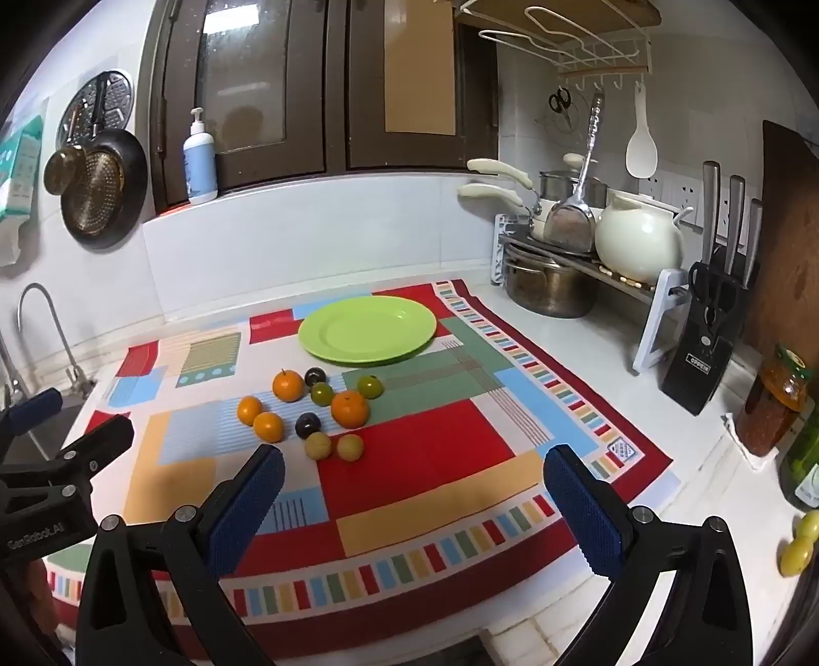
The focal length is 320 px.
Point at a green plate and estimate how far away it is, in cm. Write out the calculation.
Pixel: (365, 329)
Endpoints: (298, 334), (436, 325)
Size in the image = √((436 − 298)² + (334 − 325)²) = 138 px
Physical size ≈ 21.7 cm
Distance = focal length × physical size / size in the image = 320 × 21.7 / 138 = 50.3 cm
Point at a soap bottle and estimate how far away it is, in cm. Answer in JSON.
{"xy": [200, 158], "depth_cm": 37.2}
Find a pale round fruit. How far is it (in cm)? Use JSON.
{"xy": [351, 444], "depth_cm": 28.4}
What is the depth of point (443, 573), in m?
0.19
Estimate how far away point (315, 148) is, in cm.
49.5
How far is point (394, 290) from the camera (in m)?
0.62
